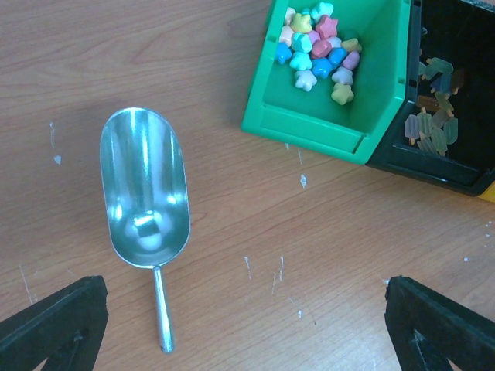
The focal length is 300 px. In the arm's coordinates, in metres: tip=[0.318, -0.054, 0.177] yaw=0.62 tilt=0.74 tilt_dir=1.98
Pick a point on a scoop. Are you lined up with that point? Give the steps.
Scoop: pixel (141, 162)
Where the gripper would land if lowered straight down: (209, 283)
Gap right in the image ≈ -0.055 m
Gap up in the image ≈ 0.085 m
Image right, in the arm's axes = (cos(yaw), sin(yaw)) = (cos(0.62), sin(0.62)) = (0.814, 0.581)
Image up, in the arm's axes = (-sin(yaw), cos(yaw)) = (-0.581, 0.814)
Move = gap right · image right + gap up · image up = -0.055 · (0.814, 0.581) + 0.085 · (-0.581, 0.814) = (-0.094, 0.037) m
New position = tip + move = (0.318, -0.054) + (-0.094, 0.037) = (0.224, -0.017) m
Distance to move = √((-0.094)² + 0.037²) = 0.101 m
Lined up (within 0.02 m)? 0.101 ≥ 0.02, so no
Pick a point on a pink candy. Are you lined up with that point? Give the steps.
Pink candy: pixel (351, 61)
Where the gripper would land if lowered straight down: (209, 283)
Gap right in the image ≈ 0.141 m
Gap up in the image ≈ 0.224 m
Image right, in the arm's axes = (cos(yaw), sin(yaw)) = (cos(0.62), sin(0.62)) = (0.814, 0.581)
Image up, in the arm's axes = (-sin(yaw), cos(yaw)) = (-0.581, 0.814)
Move = gap right · image right + gap up · image up = 0.141 · (0.814, 0.581) + 0.224 · (-0.581, 0.814) = (-0.015, 0.264) m
New position = tip + move = (0.318, -0.054) + (-0.015, 0.264) = (0.303, 0.210) m
Distance to move = √((-0.015)² + 0.264²) = 0.264 m
Lined up (within 0.02 m)? 0.264 ≥ 0.02, so no
